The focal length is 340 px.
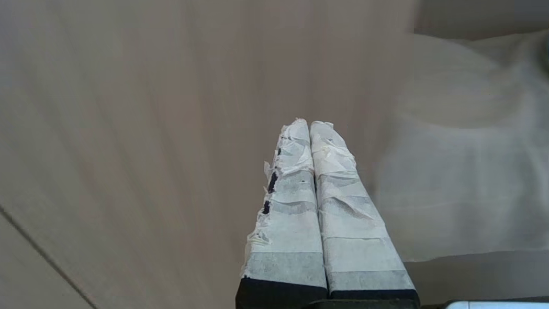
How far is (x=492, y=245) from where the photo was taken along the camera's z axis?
474 mm

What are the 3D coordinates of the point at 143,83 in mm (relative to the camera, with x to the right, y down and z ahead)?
(-102, -56, 266)

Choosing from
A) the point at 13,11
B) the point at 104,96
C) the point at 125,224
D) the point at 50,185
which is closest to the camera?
the point at 13,11

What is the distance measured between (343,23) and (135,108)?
17.8 cm

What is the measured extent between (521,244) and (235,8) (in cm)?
50.3

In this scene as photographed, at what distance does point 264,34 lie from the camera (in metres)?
0.245

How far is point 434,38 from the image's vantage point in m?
0.553

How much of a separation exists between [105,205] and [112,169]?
59 millimetres

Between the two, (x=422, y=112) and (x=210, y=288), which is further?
(x=210, y=288)

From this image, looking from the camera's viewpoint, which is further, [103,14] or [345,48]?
[345,48]

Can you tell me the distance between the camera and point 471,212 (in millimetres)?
431

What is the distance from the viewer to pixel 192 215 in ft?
1.258

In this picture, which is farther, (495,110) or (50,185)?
(495,110)

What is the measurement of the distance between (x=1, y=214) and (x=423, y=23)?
0.680m

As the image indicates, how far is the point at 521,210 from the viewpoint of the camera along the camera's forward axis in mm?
430

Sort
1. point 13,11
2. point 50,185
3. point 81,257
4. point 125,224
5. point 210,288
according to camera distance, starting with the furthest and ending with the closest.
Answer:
point 210,288, point 81,257, point 125,224, point 50,185, point 13,11

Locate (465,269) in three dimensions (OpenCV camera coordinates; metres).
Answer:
(0.317, 0.192, 0.558)

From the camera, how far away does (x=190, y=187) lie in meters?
0.352

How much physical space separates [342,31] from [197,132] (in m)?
0.147

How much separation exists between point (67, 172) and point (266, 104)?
8.09 inches

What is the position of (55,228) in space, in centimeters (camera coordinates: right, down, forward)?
(-24.9, 8.4, 39.0)

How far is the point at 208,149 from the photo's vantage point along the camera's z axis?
0.317 m

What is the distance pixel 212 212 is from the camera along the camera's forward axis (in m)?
0.381
